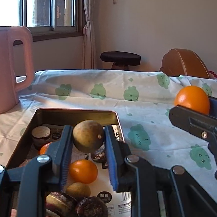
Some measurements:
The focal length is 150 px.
the brown-green fruit located at <88, 137> grasp width: 2 centimeters
the tin located at <112, 118> vs the brown-green fruit located at <88, 137> nearer camera: the brown-green fruit
the tin located at <112, 118>–the brown-green fruit located at <88, 137> distance: 18 centimeters
